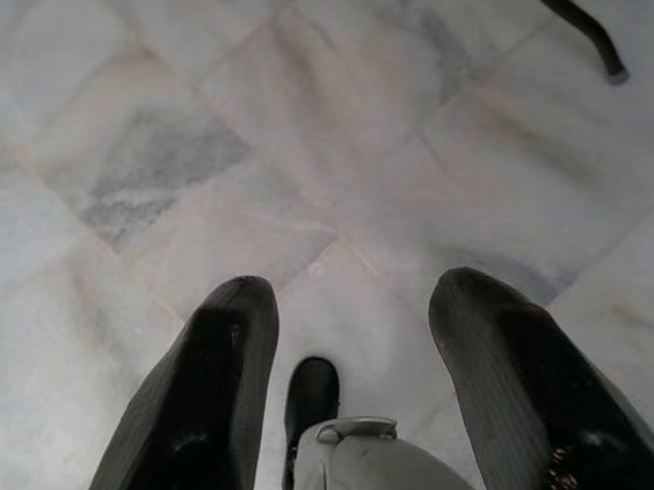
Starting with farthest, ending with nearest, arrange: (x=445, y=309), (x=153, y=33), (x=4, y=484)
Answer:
(x=153, y=33) → (x=4, y=484) → (x=445, y=309)

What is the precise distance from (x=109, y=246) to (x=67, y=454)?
0.943 ft

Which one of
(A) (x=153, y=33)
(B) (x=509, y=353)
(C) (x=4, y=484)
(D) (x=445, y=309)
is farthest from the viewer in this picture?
(A) (x=153, y=33)

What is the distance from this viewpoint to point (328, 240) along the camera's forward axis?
2.212 ft

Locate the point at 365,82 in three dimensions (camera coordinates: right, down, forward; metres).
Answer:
(0.058, -0.243, 0.712)

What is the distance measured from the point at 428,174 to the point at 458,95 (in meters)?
0.135

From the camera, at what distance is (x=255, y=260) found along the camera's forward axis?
2.185 ft

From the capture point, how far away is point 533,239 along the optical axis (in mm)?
693

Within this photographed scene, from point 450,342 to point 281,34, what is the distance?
2.351ft

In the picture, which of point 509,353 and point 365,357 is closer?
point 509,353

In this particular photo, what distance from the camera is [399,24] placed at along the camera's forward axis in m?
0.730

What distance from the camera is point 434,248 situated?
0.678 meters

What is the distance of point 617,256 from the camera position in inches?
27.53

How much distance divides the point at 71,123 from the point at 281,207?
332mm

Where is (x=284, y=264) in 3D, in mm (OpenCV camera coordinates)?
(-60, 28, 667)

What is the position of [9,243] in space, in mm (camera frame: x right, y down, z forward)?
(-449, -2, 657)

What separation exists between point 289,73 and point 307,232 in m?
0.242

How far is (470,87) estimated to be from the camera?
724 mm

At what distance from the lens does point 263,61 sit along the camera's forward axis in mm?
710

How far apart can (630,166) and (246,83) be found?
62.6 cm

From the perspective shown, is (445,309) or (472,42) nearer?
(445,309)

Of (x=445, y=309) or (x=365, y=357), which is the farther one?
(x=365, y=357)

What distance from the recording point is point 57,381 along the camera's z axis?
633 millimetres
